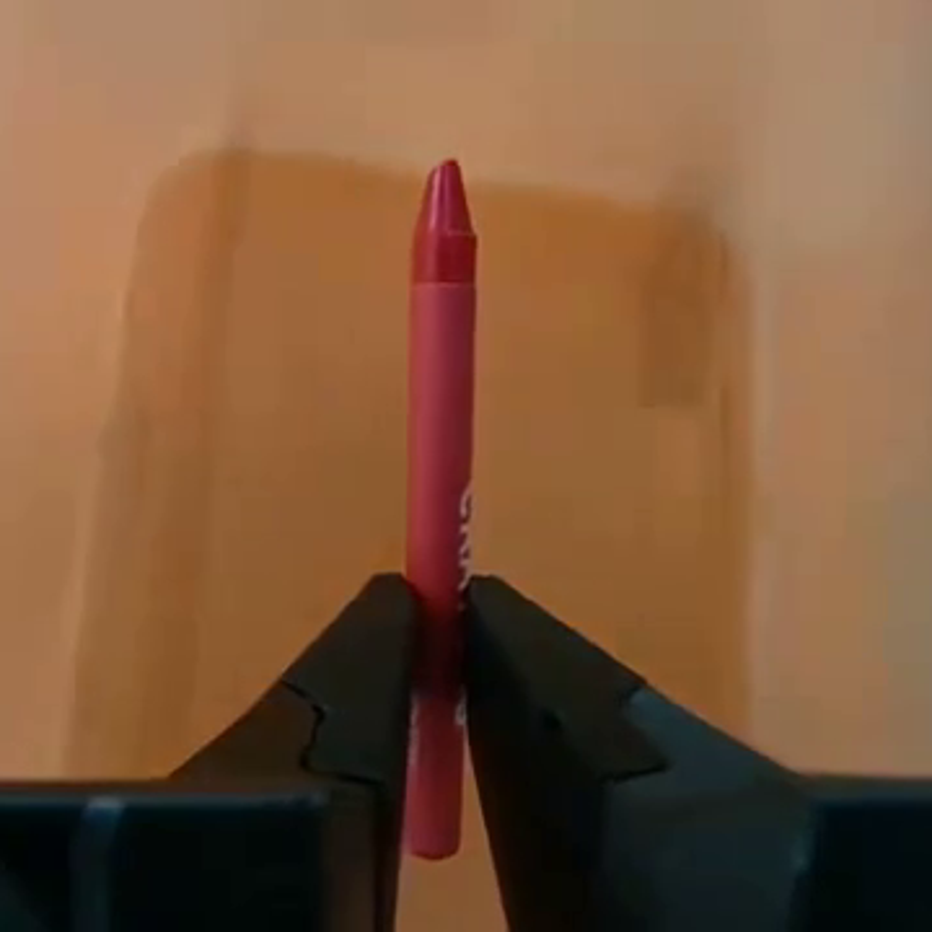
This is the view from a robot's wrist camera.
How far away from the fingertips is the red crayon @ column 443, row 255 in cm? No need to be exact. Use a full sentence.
The red crayon @ column 443, row 255 lies roughly 5cm from the fingertips.
